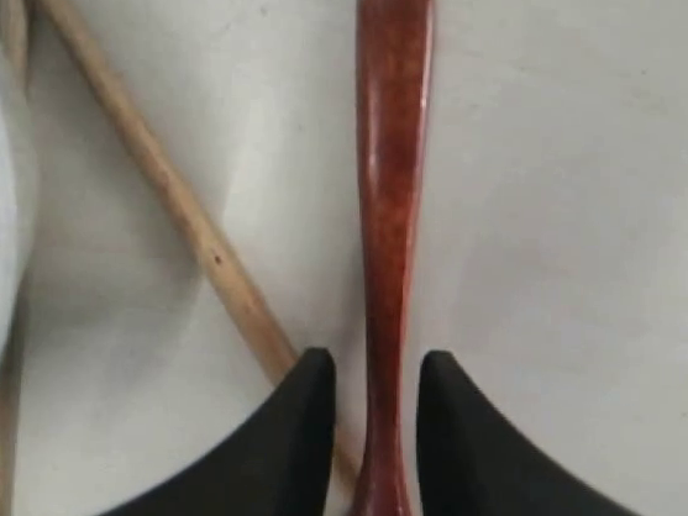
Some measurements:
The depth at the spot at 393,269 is twelve centimetres.
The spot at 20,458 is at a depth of fourteen centimetres.
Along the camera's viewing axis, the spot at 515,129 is thirteen centimetres out.
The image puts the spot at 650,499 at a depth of fifteen centimetres.
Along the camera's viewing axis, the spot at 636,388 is fourteen centimetres out.
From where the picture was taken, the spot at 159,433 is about fourteen centimetres away.
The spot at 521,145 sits thirteen centimetres from the camera.
